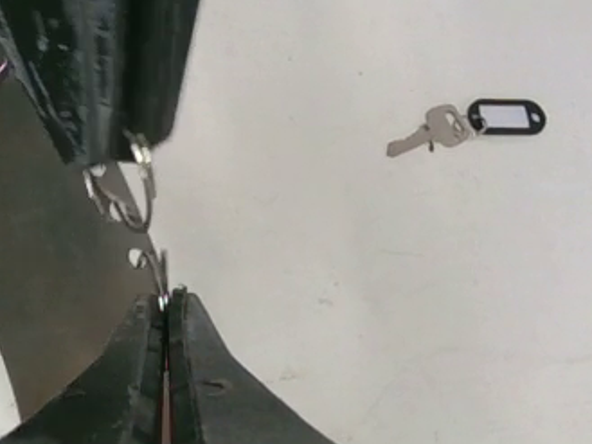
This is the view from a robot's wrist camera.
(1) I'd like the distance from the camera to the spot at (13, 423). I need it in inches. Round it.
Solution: 13
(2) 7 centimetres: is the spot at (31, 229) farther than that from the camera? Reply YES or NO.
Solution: YES
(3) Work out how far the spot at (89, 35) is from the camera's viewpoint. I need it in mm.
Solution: 120
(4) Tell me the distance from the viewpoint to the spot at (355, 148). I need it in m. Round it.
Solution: 0.44
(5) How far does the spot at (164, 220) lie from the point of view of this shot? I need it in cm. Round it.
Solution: 40
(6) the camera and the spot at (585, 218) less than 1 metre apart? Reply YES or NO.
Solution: YES
